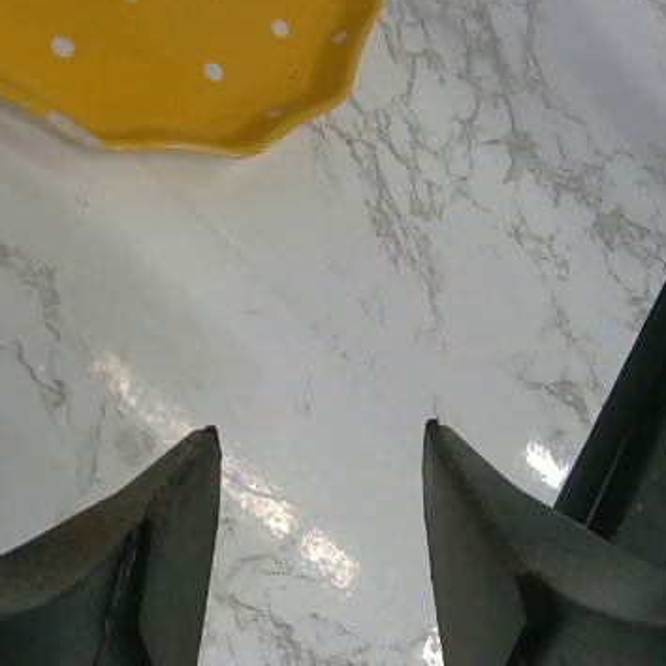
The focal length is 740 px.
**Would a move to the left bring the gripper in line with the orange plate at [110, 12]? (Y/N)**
Y

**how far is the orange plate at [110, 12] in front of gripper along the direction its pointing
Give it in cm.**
approximately 17.2 cm

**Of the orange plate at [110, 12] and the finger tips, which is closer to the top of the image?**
the orange plate at [110, 12]

